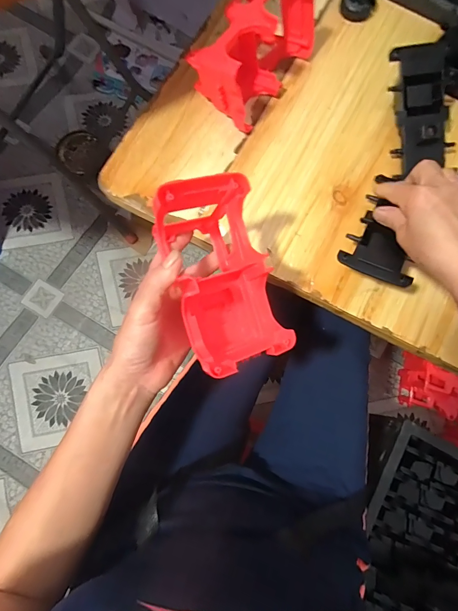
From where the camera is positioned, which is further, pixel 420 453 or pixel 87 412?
pixel 420 453

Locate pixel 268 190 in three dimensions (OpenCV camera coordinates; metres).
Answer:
(0.047, -0.136, 0.400)

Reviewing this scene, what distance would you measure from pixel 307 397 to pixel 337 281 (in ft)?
0.559

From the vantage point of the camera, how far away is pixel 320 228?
38.9 centimetres

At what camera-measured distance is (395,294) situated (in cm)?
36.9

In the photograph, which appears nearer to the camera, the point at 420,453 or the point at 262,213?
the point at 262,213

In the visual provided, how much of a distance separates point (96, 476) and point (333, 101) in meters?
0.494

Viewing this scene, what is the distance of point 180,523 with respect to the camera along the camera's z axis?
0.328 m

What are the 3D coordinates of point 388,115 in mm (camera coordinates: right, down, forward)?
(198, -236, 414)

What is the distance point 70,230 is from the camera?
3.221 ft

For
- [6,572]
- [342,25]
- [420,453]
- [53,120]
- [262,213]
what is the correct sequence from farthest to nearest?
[53,120] → [420,453] → [342,25] → [262,213] → [6,572]

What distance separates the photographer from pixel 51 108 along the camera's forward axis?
1103 millimetres

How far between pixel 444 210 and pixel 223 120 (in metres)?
0.283

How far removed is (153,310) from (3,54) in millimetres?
1361

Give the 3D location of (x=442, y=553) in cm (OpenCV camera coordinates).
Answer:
(35.0, 40.4, 53.5)

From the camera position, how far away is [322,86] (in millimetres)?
431

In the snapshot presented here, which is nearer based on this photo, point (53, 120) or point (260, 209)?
point (260, 209)

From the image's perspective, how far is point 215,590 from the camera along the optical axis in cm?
26.6

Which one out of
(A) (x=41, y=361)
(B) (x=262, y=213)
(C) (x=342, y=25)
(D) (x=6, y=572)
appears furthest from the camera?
(A) (x=41, y=361)

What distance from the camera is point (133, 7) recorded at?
1097mm

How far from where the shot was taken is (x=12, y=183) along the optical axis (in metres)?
1.039

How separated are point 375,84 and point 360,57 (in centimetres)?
4.8

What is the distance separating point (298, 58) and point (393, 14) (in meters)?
0.149
